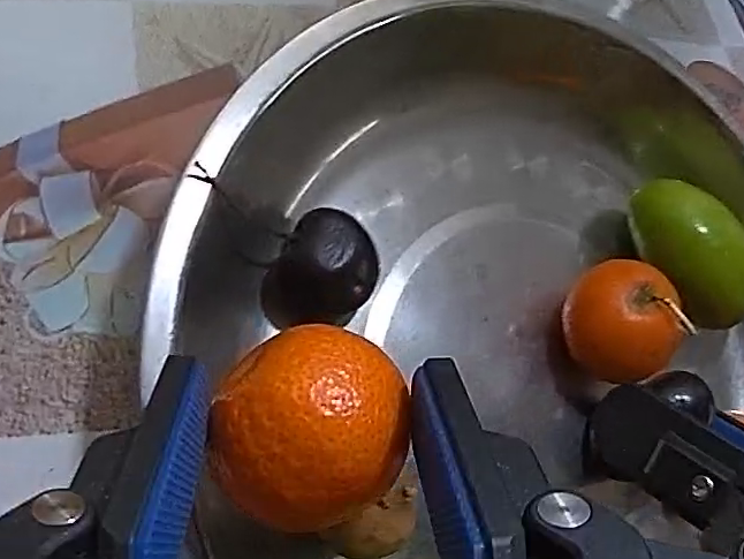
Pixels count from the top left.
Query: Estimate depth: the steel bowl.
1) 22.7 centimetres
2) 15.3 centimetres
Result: 1) 22.7 centimetres
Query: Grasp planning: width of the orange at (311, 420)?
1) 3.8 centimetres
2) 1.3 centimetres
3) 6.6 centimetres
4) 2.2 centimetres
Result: 1) 3.8 centimetres
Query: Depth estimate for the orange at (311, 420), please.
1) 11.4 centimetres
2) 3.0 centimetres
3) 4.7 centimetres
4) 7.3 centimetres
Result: 1) 11.4 centimetres
